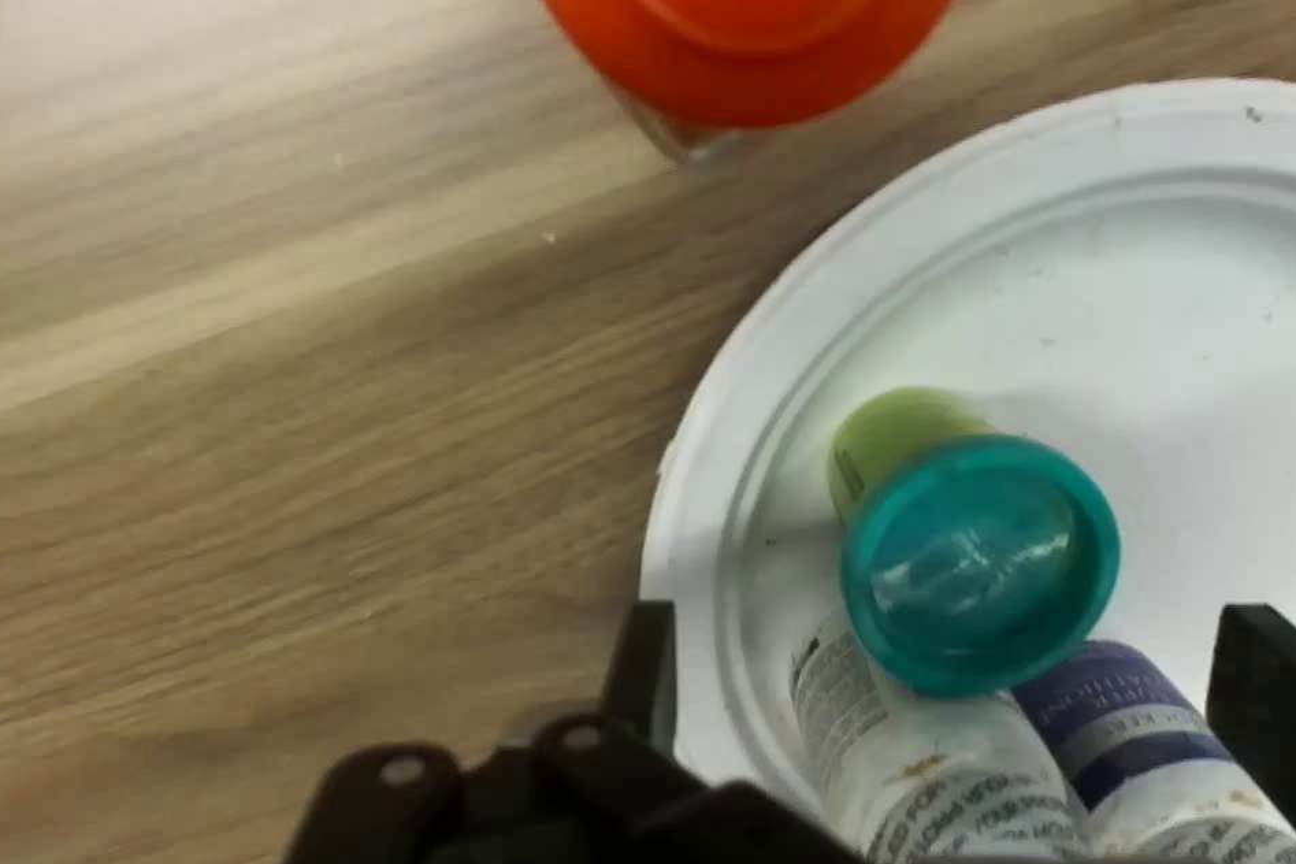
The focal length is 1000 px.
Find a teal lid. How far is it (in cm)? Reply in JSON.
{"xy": [981, 538], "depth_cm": 17.9}
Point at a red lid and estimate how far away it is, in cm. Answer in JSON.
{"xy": [738, 63], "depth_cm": 9.5}
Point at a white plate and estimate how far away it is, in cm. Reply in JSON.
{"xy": [1237, 292], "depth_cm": 22.0}
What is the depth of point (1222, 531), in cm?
24.7
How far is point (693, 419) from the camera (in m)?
0.200
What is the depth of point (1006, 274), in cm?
21.2
